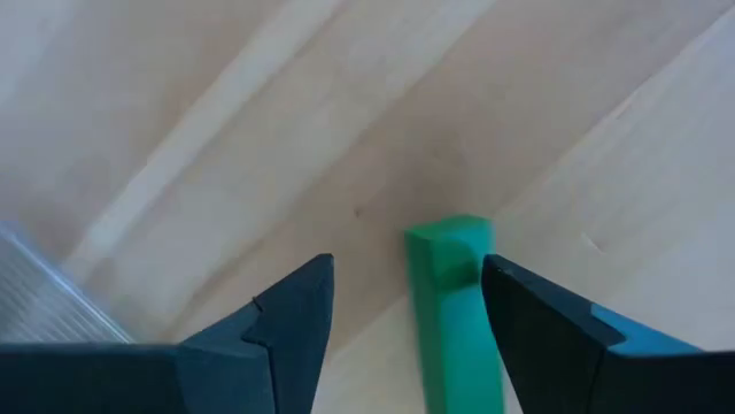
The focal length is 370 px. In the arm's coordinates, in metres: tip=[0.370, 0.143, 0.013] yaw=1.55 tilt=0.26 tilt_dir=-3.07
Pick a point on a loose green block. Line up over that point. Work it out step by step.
Loose green block: pixel (454, 311)
Going straight down, the gripper lands at: (399, 251)
Gap right in the image ≈ 0.015 m
Gap up in the image ≈ -0.014 m
Image right, in the arm's axes = (cos(yaw), sin(yaw)) = (cos(1.55), sin(1.55)) = (0.021, 1.000)
Image up, in the arm's axes = (-sin(yaw), cos(yaw)) = (-1.000, 0.021)
Move = gap right × image right + gap up × image up = 0.015 × (0.021, 1.000) + (-0.014) × (-1.000, 0.021) = (0.014, 0.015) m
Goal = tip + move = (0.370, 0.143) + (0.014, 0.015) = (0.384, 0.158) m
Length of the move = √(0.014² + 0.015²) = 0.021 m
Lined up before moving (within 0.02 m)? 0.021 ≥ 0.02, so no
